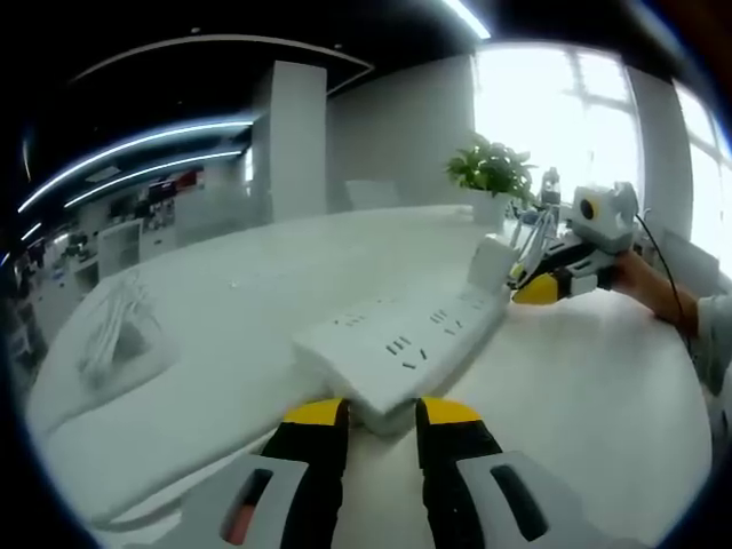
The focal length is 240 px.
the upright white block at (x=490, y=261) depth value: 21.4 centimeters
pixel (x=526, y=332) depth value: 19.4 centimeters
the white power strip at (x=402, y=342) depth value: 14.5 centimeters
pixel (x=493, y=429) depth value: 10.9 centimeters
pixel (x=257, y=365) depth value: 16.2 centimeters
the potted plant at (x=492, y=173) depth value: 71.2 centimeters
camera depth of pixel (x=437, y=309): 18.1 centimeters
